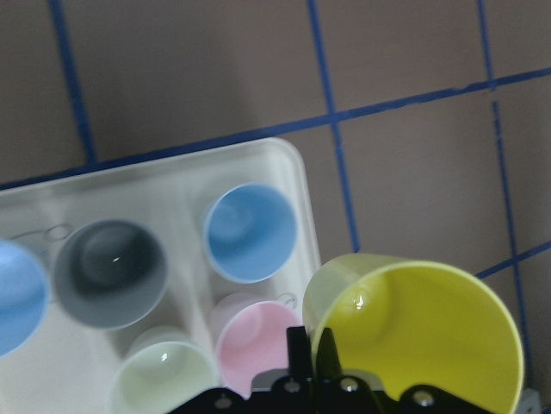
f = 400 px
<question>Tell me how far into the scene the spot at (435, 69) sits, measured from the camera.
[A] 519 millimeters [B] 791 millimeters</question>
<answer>[A]</answer>
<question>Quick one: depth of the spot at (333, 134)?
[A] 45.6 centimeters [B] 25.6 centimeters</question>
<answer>[A]</answer>
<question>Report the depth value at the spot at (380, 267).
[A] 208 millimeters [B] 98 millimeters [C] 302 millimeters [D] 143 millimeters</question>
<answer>[D]</answer>
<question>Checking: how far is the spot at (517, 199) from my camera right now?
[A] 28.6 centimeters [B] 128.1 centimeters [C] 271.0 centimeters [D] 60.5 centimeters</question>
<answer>[D]</answer>
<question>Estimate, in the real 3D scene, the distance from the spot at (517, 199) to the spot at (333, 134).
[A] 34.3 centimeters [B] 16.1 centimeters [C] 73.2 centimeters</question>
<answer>[A]</answer>
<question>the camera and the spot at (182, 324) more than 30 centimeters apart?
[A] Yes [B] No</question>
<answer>[A]</answer>
